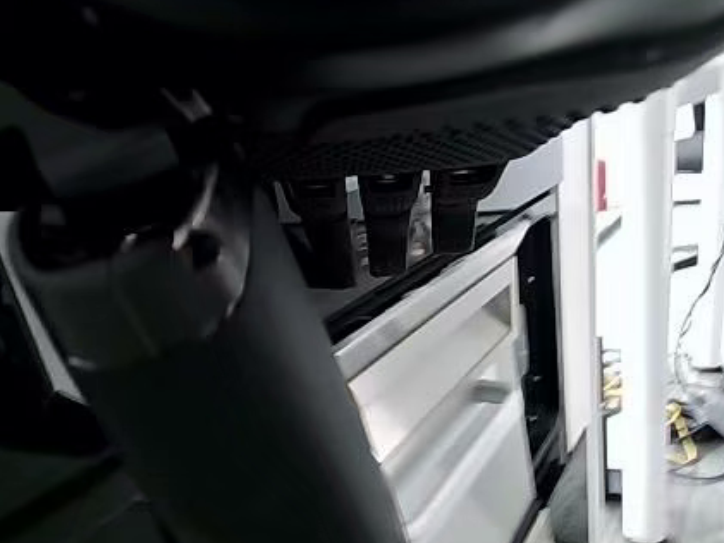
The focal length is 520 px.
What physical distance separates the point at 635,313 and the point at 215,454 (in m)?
0.817

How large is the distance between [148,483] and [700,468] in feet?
3.983

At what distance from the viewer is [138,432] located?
0.061 meters

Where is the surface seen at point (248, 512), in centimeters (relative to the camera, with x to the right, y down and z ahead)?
(-1.6, 3.3, 6.7)

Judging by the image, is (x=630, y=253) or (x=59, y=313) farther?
(x=630, y=253)

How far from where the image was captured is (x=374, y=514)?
7.8cm

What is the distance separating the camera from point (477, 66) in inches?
2.13

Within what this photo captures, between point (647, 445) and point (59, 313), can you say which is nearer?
point (59, 313)

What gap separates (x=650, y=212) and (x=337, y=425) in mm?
774

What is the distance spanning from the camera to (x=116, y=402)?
0.060m

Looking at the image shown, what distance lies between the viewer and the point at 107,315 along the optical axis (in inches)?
2.20

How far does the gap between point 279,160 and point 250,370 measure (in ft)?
0.096

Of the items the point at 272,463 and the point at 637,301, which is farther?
the point at 637,301

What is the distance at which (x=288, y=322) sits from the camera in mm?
66

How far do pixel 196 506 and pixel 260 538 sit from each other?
0.011m

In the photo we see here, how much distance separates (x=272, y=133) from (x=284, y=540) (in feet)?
0.181

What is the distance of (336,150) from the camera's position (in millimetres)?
71

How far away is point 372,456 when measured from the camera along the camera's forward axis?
8.2cm

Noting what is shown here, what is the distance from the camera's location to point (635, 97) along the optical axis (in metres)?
0.064

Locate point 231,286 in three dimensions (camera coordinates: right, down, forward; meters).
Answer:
(-0.015, 0.002, 0.059)

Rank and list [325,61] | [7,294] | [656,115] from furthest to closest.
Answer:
[656,115] > [7,294] > [325,61]

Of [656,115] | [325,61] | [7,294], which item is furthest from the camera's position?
[656,115]

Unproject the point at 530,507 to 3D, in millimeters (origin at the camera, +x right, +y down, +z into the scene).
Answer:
(174, 246, 533)
